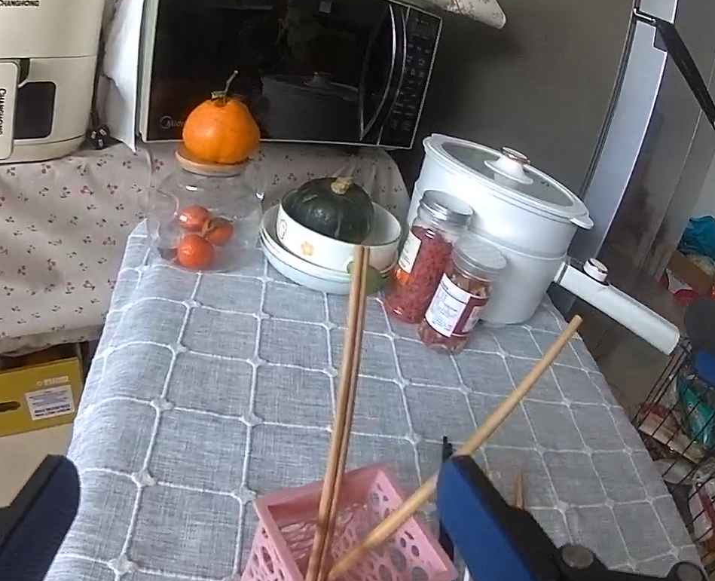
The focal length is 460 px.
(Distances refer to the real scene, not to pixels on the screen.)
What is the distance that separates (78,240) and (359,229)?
0.369m

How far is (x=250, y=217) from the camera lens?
550 millimetres

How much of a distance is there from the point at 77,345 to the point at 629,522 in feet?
2.410

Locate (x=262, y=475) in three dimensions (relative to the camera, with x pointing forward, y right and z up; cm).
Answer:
(31.2, -6.6, -13.4)

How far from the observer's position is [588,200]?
27.55 inches

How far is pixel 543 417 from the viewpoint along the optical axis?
0.463m

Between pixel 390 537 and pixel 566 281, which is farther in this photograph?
pixel 566 281

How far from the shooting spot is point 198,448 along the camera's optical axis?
31.1 cm

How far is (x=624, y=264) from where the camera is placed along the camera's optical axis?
0.852m

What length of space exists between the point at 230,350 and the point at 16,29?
445 millimetres

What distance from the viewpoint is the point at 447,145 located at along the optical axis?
1.945 ft

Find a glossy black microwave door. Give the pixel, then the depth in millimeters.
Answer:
(270, 79), 555 millimeters

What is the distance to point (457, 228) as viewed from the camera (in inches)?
18.85

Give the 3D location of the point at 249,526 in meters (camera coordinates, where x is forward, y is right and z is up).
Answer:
(0.274, -0.067, -0.157)

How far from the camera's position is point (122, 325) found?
403mm

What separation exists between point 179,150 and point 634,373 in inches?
51.31

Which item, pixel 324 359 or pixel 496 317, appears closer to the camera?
pixel 324 359

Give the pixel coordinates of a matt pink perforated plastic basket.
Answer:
[359,576]

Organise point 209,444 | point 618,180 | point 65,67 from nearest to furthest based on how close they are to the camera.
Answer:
1. point 209,444
2. point 65,67
3. point 618,180
